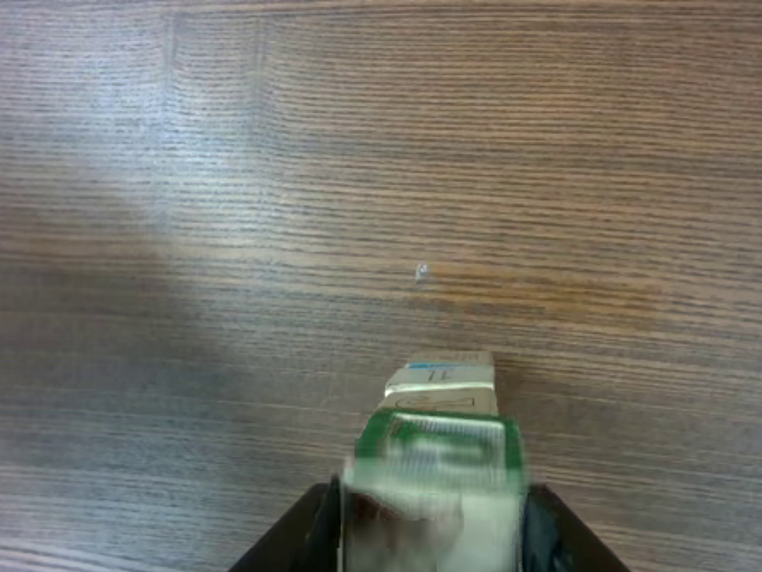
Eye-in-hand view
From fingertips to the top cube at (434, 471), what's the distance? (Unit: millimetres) About 8 millimetres from the top cube at (434, 471).
